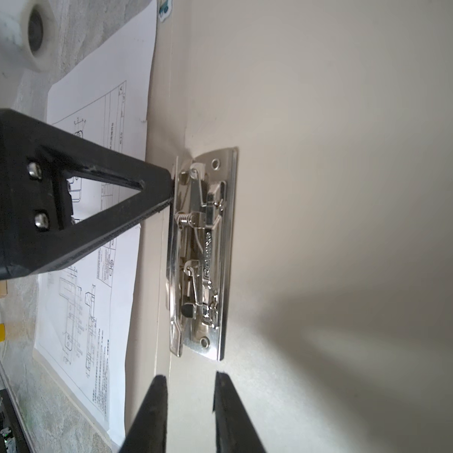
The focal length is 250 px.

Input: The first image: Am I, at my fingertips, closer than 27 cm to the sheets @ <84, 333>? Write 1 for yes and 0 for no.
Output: 1
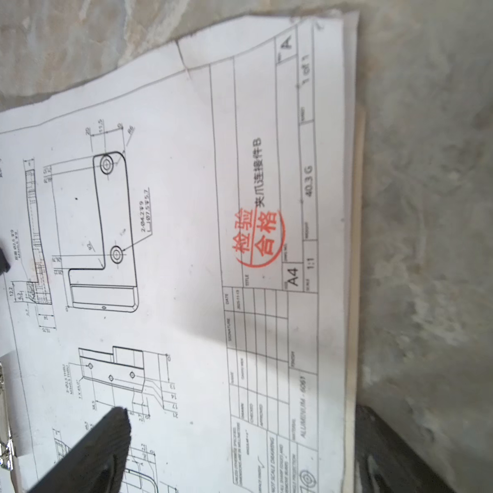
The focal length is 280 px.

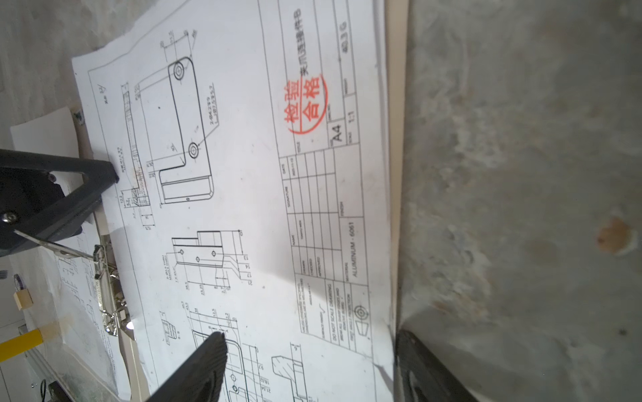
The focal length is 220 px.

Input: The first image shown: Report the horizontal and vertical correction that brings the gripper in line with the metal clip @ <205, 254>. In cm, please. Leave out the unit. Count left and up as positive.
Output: -0.8, +1.6
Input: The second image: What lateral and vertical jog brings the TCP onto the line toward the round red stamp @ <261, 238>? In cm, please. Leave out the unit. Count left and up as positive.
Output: -1.0, +4.7
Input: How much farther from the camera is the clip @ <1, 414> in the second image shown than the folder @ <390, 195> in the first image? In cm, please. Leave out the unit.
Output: 14.1
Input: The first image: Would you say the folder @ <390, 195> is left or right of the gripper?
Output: right
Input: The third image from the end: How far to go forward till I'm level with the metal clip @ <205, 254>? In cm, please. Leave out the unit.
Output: 5.8
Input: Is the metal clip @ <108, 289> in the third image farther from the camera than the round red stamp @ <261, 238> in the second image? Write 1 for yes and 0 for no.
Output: 1
